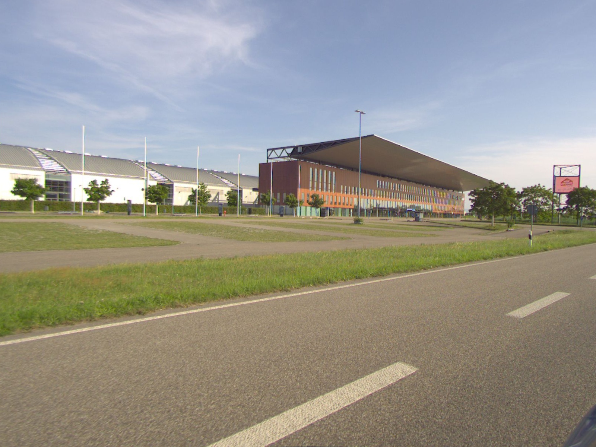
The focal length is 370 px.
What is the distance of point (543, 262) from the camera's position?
12.8 meters

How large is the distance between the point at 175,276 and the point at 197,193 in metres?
65.5

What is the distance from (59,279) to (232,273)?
379 centimetres

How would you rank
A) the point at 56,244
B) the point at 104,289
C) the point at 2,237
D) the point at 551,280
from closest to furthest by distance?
the point at 104,289 < the point at 551,280 < the point at 56,244 < the point at 2,237

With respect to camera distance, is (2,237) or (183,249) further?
(2,237)

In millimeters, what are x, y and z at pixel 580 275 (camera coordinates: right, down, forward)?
(7639, 1359, 9753)

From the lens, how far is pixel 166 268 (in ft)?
34.4

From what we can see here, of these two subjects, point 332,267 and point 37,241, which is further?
point 37,241

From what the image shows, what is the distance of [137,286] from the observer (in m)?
7.65

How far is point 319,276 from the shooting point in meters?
8.79

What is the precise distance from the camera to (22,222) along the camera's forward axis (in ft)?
117

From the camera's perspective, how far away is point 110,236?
2653cm

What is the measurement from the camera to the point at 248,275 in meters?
9.09

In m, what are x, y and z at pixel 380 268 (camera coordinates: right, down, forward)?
(2.34, 1.22, 10.45)

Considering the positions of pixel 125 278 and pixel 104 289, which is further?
pixel 125 278

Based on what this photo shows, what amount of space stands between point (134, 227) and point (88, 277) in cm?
2775

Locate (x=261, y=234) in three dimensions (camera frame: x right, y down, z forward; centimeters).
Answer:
(-319, 98, 3281)

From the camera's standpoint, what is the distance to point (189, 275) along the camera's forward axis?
31.3ft

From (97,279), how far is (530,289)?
9715mm

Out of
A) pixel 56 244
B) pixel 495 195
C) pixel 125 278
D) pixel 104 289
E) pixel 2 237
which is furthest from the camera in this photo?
pixel 495 195

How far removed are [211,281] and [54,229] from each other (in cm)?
2786

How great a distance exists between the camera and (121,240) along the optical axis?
937 inches

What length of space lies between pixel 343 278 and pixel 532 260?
29.6 feet
